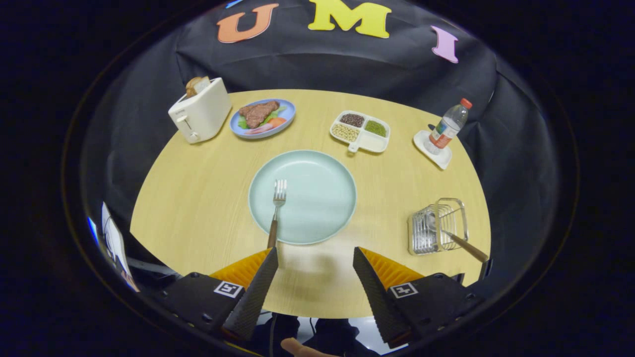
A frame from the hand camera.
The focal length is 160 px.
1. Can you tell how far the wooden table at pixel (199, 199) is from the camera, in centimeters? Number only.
29.3
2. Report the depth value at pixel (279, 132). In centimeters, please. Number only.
42.2
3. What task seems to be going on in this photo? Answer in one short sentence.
A table seems to be being set for a meal.
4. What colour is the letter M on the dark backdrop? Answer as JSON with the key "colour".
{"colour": "yellow"}
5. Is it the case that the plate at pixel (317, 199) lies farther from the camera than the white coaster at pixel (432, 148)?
No.
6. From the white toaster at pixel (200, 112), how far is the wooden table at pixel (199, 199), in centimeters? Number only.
25.1
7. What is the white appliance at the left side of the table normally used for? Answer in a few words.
Toasting bread
